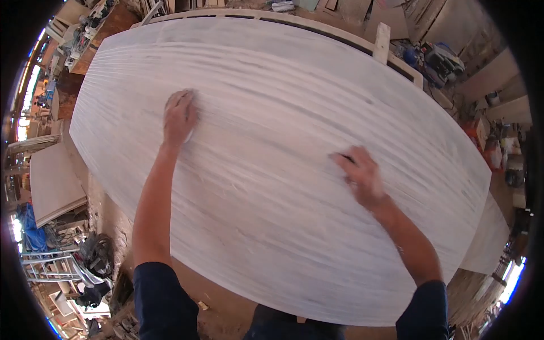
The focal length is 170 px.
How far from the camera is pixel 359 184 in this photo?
0.930ft

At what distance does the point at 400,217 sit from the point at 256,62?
0.458 metres

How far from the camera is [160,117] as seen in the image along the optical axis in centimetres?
40.6

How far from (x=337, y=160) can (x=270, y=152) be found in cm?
13.7

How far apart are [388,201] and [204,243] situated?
1.422ft

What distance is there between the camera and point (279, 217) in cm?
36.8

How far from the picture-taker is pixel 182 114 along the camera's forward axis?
34.1cm

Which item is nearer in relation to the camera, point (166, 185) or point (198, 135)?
point (166, 185)

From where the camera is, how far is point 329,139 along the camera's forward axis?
1.125 ft

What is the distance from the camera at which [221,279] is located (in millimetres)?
402

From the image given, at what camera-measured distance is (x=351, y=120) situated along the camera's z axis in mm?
334

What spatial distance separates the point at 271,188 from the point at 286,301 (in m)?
0.327

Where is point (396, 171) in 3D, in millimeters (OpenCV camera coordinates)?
(281, 1, 322)

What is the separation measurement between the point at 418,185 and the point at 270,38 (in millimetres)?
519

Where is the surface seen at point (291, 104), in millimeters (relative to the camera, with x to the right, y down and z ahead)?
(40, -140, 350)

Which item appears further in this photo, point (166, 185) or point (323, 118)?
point (323, 118)

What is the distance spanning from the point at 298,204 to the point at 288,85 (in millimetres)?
260

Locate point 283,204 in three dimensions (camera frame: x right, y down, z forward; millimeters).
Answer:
(23, 72, 364)

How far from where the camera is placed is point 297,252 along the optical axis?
368 mm

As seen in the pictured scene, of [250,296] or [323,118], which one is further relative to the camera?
[250,296]

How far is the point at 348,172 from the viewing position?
0.294 m
